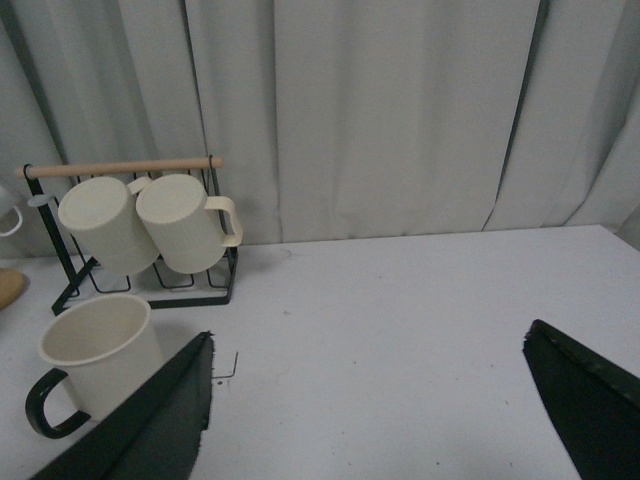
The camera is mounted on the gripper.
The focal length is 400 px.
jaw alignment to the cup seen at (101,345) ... 23 centimeters to the left / 22 centimeters down
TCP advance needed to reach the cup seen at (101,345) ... 22 centimeters
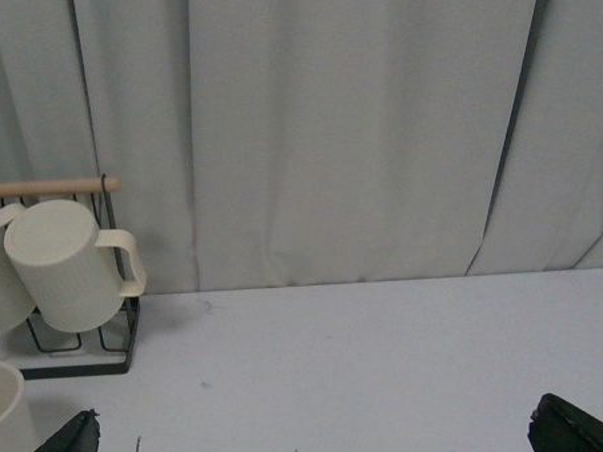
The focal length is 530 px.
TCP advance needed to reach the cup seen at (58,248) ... 31 centimeters
